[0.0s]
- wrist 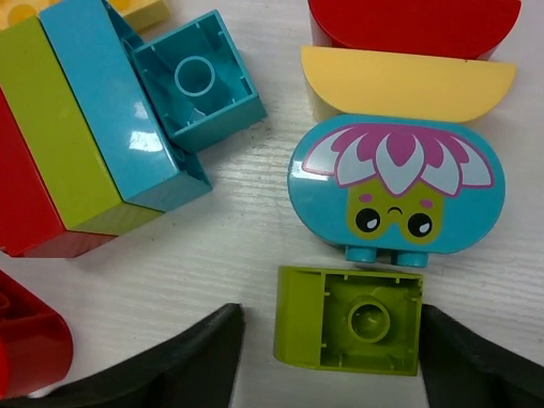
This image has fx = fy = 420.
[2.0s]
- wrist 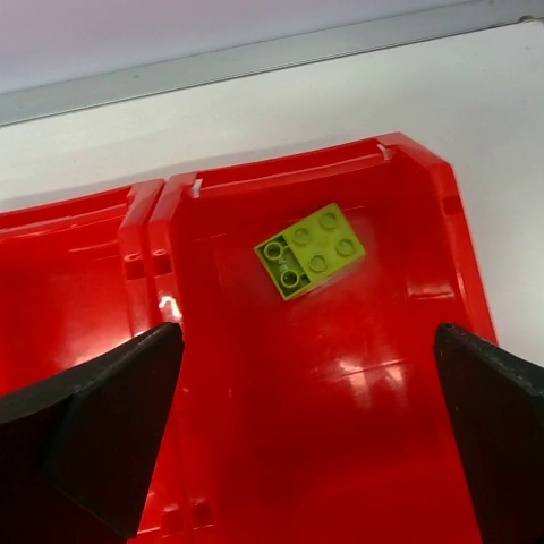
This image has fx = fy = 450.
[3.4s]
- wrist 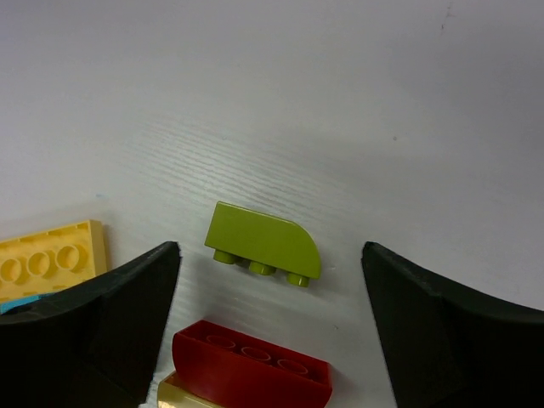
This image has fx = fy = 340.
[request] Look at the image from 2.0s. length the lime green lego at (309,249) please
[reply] 4.7 centimetres
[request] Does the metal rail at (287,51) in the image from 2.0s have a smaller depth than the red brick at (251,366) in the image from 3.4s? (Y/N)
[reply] N
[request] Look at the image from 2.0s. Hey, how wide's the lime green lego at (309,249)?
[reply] 3.2 centimetres
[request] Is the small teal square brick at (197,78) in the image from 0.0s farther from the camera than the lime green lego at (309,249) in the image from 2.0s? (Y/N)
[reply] N
